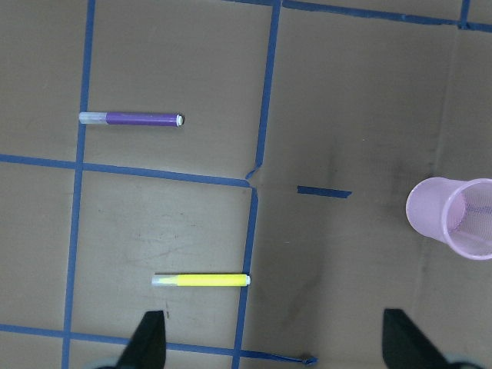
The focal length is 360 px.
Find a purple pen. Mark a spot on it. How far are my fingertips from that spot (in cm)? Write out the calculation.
Where the fingertips would meet: pixel (275, 313), depth ≈ 16.0 cm
Purple pen: pixel (88, 118), depth ≈ 46.4 cm
Forward = object depth - fingertip depth = 46.4 - 16.0 = 30.4 cm
Right of the fingertips ≈ -22.2 cm
Down from the fingertips ≈ -14.4 cm
Straight-line distance = sqrt(forward^2 + right^2 + down^2) = sqrt(30.4^2 + (-22.2)^2 + (-14.4)^2) = 40.3 cm
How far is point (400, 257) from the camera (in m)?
0.489
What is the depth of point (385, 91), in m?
0.471
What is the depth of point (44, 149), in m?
0.474
